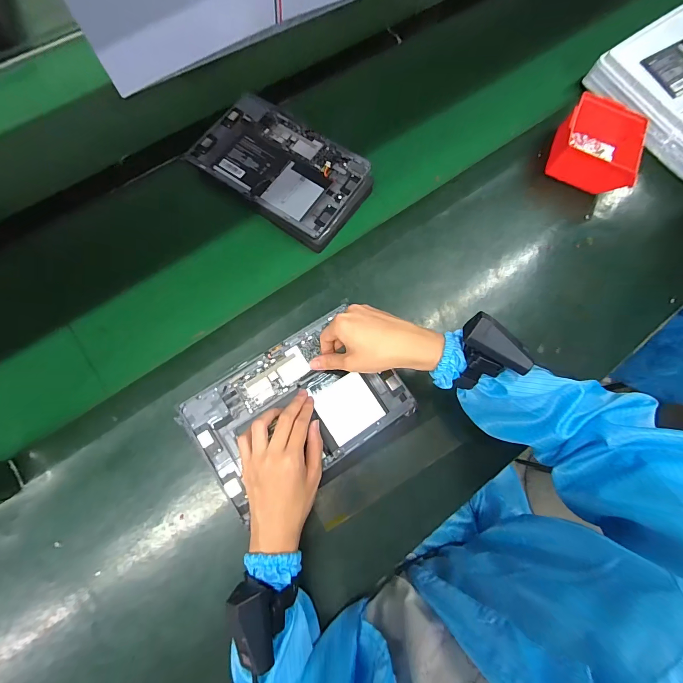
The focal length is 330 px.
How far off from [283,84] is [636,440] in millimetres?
764

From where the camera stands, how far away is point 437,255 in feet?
1.66

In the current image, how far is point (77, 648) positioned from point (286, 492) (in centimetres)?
30.3

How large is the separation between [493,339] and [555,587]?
20.3 centimetres

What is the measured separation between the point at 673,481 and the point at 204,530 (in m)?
0.48

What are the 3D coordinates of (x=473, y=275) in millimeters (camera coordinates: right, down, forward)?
(207, -104, 520)

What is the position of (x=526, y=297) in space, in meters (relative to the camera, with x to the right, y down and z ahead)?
(0.283, -0.068, 0.505)

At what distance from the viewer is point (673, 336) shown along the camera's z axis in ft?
2.44

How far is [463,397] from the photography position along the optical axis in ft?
1.25

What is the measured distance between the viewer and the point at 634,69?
0.61 meters

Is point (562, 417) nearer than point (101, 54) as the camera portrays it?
Yes

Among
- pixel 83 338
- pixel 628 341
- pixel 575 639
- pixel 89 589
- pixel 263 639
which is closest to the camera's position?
pixel 575 639

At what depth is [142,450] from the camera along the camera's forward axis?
17.27 inches

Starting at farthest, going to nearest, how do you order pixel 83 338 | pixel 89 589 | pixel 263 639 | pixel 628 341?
pixel 628 341 → pixel 83 338 → pixel 89 589 → pixel 263 639

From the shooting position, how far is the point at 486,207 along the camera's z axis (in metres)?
0.54

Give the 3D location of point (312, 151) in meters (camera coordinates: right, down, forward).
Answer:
(-0.048, -0.314, 0.544)

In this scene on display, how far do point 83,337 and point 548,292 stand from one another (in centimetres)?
69.0

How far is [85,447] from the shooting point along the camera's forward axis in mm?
428

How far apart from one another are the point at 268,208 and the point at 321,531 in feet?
1.52

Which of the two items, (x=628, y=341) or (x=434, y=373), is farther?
(x=628, y=341)

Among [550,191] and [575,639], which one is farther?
[550,191]

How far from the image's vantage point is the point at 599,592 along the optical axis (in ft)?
0.76

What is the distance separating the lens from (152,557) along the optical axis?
1.343 ft
